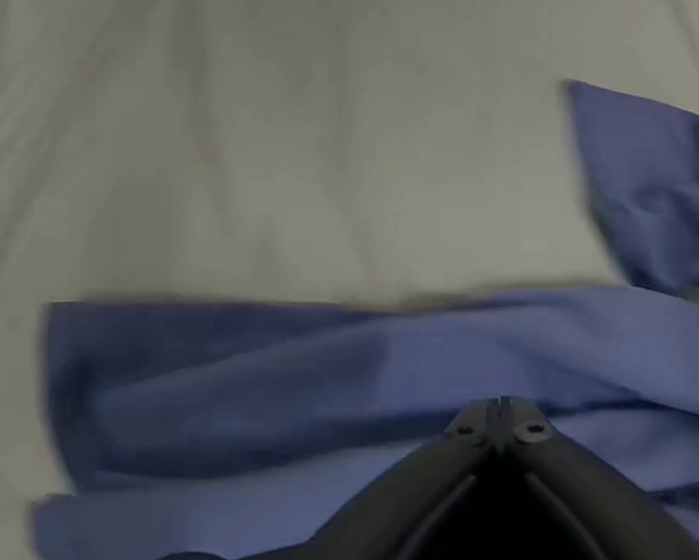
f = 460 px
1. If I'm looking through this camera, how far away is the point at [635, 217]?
~21.0 cm
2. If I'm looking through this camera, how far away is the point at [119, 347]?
~18.2 cm
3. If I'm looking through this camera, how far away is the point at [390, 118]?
~23.6 cm
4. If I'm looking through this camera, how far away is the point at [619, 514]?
~5.8 cm
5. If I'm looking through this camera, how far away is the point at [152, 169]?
~21.8 cm
